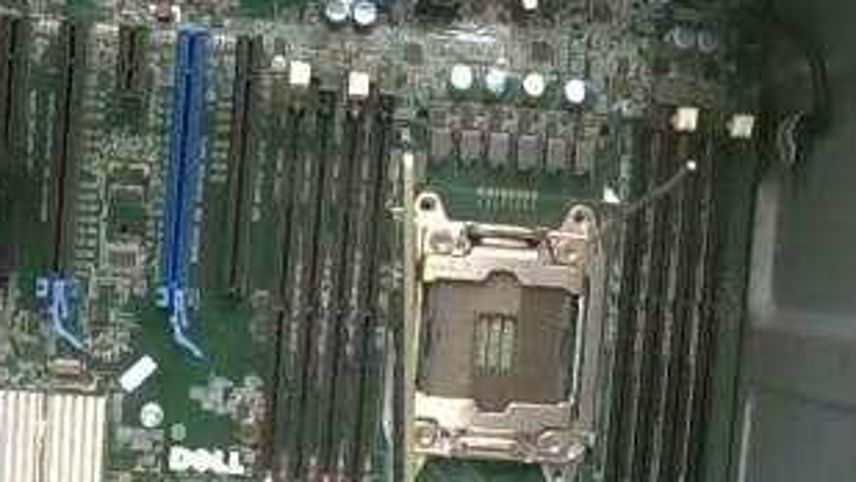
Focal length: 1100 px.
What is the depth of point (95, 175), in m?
0.39
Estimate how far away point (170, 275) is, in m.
0.38
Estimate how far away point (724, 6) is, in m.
0.40
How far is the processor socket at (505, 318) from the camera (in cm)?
39.9
